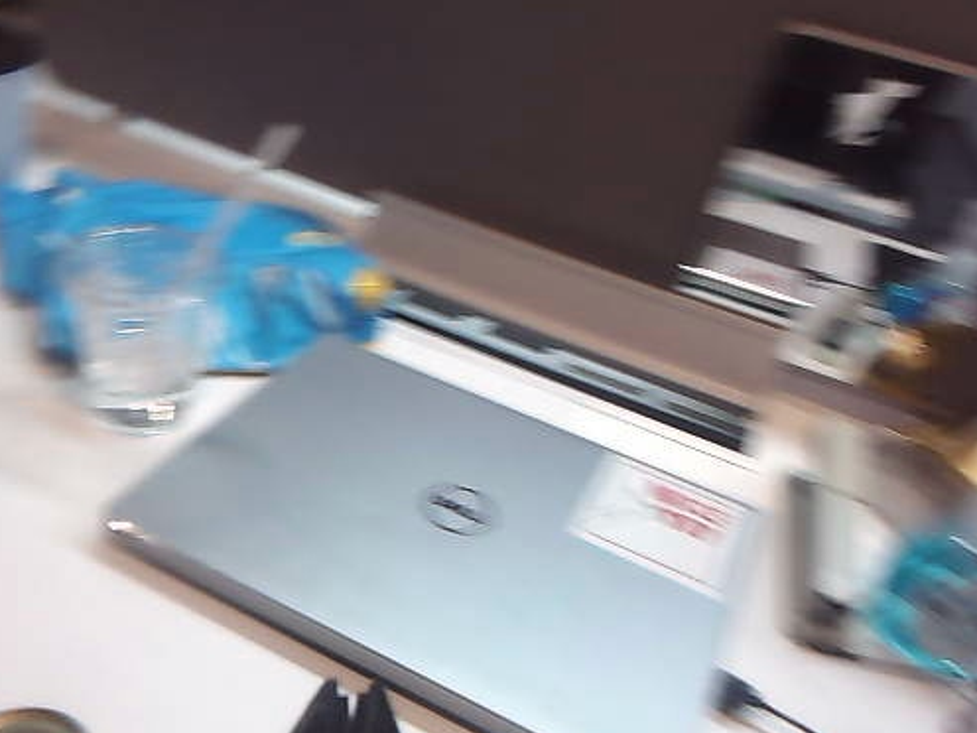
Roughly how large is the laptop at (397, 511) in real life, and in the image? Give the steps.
Physical span: about 31.4 cm
Opposite edges: (216, 421), (712, 669)
Span in pixels = sqrt((712 - 216)^2 + (669 - 421)^2) = 555 px
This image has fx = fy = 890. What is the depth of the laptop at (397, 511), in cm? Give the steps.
Distance from the camera = focal length * physical span / span in pixels = 890 * 31.4 / 555 = 50.4 cm
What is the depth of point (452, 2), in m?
0.72
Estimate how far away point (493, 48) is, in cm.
71.8
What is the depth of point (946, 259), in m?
0.65
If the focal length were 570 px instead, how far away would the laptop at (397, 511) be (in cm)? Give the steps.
Distance from the camera = focal length * physical span / span in pixels = 570 * 31.4 / 555 = 32.2 cm
